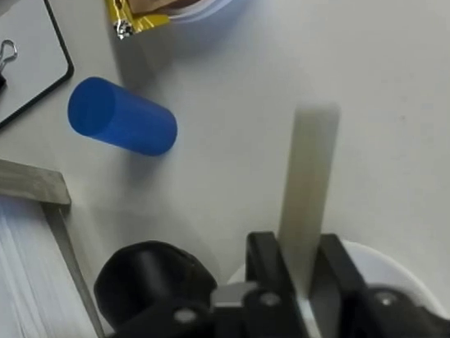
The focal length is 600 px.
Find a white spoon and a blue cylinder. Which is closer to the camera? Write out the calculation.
White spoon: pixel (307, 186), depth ≈ 16.1 cm
Blue cylinder: pixel (123, 117), depth ≈ 29.9 cm
Comparison: 16.1 < 29.9
Answer: white spoon
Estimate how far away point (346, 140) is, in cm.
29.8
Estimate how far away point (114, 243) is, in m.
0.36
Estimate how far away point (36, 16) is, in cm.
40.1
